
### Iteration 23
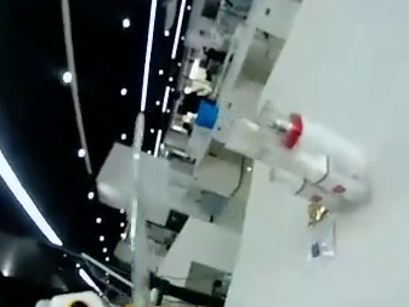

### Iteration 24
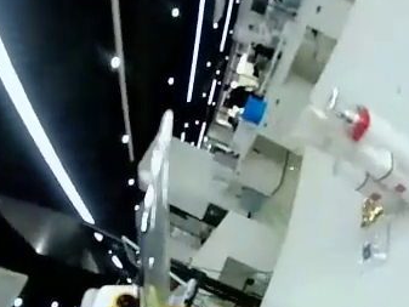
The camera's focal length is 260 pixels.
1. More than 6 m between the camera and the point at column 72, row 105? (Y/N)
N
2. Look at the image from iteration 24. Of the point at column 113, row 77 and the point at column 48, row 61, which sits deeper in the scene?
the point at column 113, row 77
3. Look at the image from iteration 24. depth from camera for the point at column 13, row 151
2.07 m
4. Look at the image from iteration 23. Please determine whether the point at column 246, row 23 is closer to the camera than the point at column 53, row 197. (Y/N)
Y
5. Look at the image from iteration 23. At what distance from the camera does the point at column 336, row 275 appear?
0.27 m
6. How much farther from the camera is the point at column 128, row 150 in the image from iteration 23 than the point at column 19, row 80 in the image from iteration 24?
3.60 m
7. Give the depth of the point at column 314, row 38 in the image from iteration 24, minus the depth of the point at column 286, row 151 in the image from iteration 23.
4.27 m
